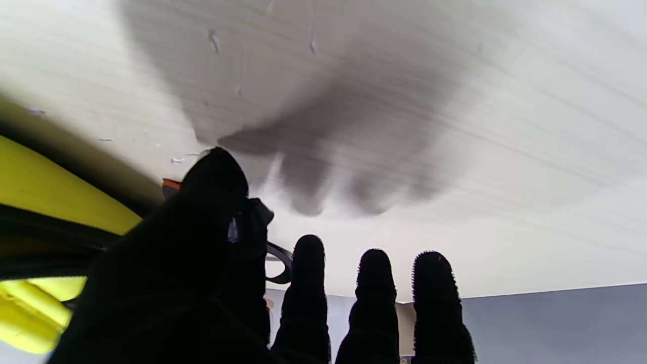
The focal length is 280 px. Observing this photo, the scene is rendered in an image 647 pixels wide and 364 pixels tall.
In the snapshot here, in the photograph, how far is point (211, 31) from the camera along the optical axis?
0.224ft

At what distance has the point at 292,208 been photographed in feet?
0.558

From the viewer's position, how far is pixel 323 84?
0.081m

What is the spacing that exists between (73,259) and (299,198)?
10.4 centimetres

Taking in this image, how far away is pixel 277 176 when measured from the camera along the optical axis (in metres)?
0.135

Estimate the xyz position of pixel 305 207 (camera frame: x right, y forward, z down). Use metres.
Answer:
(-0.003, 0.167, 0.012)

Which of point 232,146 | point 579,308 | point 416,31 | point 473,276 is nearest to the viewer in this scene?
point 416,31

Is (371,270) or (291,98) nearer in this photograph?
(291,98)

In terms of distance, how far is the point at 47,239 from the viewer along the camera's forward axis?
10.5 centimetres

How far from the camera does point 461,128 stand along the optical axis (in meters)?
0.094

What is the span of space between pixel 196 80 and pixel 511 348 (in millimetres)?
794

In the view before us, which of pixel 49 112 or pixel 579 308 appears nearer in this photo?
pixel 49 112

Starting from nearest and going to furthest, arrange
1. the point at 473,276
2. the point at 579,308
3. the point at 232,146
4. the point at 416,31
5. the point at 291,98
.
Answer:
the point at 416,31
the point at 291,98
the point at 232,146
the point at 473,276
the point at 579,308

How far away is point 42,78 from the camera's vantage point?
86mm

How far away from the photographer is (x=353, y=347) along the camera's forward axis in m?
0.112

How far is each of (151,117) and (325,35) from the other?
0.071 meters

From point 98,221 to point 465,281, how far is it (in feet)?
1.279

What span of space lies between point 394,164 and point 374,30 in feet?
0.205

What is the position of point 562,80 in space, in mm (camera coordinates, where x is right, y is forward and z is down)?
(68, 73, -29)

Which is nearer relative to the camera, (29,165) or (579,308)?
(29,165)

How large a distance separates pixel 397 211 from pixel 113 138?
147 mm

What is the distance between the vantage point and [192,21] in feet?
0.218

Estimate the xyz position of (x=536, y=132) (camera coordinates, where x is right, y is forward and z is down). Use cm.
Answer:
(7.7, 9.3, -1.9)
